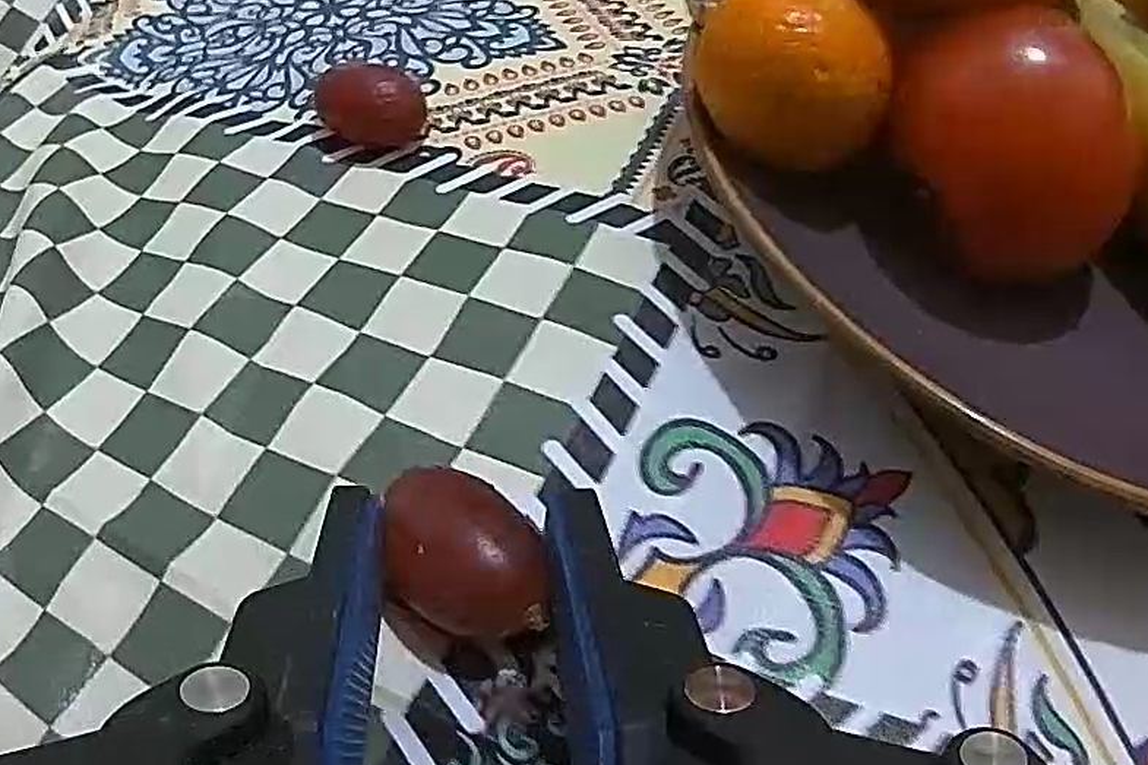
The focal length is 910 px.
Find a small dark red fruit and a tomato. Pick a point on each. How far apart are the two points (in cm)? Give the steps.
Small dark red fruit: pixel (467, 534), depth ~ 11.5 cm
Tomato: pixel (1015, 144), depth ~ 12.1 cm
Difference in the image plane ~ 10.3 cm
Depth difference = 12.1 - 11.5 = 0.6 cm
Straight-line distance = sqrt(difference in the image plane**2 + depth difference**2) = sqrt(10.3**2 + 0.6**2) = 10.3 cm
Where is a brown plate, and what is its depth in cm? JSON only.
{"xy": [1066, 385], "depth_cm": 12.3}
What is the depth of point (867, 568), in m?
0.119
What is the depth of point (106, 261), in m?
0.189
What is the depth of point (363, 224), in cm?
18.8
